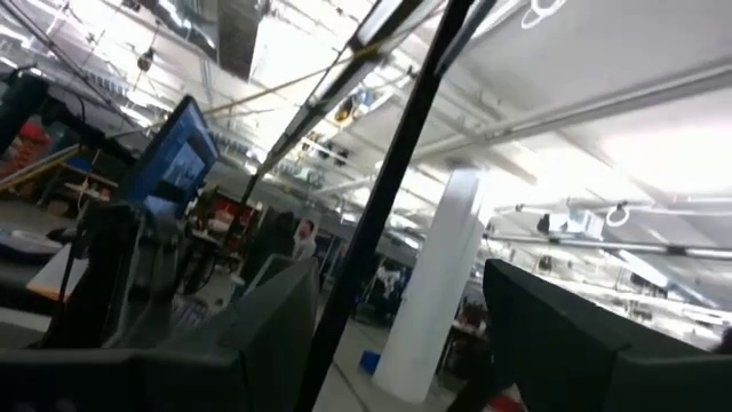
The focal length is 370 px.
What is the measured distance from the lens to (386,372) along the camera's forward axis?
391.8 cm

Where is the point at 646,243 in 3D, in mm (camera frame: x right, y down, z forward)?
(2787, 339, 3685)

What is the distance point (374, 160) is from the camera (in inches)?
195.31

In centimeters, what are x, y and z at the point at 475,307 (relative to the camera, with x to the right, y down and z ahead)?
(136.8, 126.4, 478.0)

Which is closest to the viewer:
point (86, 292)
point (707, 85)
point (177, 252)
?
point (177, 252)

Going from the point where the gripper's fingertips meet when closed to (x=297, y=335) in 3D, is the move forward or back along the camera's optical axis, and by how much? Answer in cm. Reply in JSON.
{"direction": "back", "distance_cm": 2.6}

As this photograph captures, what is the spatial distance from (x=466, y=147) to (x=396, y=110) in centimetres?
78.0

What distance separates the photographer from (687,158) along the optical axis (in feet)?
8.65

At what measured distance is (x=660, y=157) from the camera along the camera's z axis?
276.0 cm

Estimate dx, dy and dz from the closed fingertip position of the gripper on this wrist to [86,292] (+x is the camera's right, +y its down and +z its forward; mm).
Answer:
(-346, 80, 326)

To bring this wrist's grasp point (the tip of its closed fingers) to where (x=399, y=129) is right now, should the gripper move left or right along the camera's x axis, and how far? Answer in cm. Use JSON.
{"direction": "right", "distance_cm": 4.4}

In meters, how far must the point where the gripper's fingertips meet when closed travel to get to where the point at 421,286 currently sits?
4.00

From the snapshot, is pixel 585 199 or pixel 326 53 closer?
pixel 326 53

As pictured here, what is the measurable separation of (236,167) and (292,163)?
0.80 meters

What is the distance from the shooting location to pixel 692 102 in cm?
217.8

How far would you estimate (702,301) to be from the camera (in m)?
4.25

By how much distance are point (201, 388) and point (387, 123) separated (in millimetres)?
4179

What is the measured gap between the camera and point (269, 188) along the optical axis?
16.161ft

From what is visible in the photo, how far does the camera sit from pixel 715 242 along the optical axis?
11.122 feet

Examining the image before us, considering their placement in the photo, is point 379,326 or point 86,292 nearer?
point 86,292

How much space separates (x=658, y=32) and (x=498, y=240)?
329.7 cm

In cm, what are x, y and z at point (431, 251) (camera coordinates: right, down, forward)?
(68.3, 45.7, 406.4)

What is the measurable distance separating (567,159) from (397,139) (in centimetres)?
315.9

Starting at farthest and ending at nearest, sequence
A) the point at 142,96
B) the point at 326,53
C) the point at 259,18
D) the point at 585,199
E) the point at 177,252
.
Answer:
the point at 142,96
the point at 585,199
the point at 326,53
the point at 259,18
the point at 177,252

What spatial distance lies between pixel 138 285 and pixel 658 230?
14.951ft

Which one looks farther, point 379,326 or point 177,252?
point 379,326

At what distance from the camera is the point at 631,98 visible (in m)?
2.26
